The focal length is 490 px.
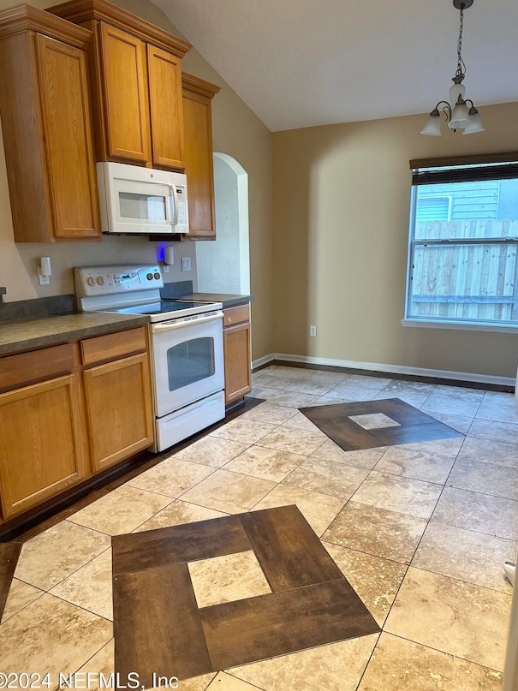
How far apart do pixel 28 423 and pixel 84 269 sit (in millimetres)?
1142

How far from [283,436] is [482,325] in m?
2.28

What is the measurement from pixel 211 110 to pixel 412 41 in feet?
5.03

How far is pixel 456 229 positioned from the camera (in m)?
4.43

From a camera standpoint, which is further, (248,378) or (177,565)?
(248,378)

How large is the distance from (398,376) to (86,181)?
131 inches

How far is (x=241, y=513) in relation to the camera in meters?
2.39

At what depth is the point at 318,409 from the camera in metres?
3.85

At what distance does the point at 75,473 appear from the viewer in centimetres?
248

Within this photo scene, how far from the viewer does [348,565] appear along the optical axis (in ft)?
6.50

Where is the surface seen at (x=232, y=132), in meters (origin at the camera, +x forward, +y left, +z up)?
(4.43, 0.24, 1.92)

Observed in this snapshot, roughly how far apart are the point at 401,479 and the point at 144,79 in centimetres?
278

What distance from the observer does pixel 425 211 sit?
4.54 metres

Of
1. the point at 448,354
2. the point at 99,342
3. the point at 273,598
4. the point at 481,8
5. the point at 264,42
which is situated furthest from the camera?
the point at 448,354

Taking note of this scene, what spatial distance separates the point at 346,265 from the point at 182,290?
1809 mm

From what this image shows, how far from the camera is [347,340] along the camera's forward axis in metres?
5.09

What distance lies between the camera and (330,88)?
4.22 metres

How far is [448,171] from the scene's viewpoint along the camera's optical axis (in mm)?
4296

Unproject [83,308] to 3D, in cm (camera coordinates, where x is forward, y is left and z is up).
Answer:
(304, 108, 23)

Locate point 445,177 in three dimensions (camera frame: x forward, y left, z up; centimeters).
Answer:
(432, -165, 148)

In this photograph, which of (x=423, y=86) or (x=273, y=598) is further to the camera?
(x=423, y=86)

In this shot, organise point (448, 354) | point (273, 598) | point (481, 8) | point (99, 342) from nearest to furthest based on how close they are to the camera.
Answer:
point (273, 598)
point (99, 342)
point (481, 8)
point (448, 354)
